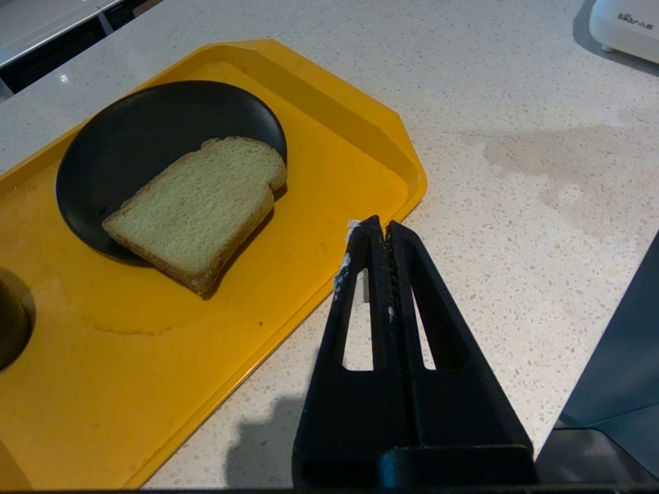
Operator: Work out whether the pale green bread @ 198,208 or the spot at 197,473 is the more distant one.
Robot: The pale green bread @ 198,208
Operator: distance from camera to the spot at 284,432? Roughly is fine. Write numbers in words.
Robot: Twelve inches
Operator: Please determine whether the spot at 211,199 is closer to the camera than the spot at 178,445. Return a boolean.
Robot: False
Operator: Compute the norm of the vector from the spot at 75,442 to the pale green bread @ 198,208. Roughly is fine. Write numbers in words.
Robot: Seven inches
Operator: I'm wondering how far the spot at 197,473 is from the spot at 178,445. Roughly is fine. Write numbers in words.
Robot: One inch
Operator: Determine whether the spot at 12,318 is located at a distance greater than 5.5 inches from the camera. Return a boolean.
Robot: True
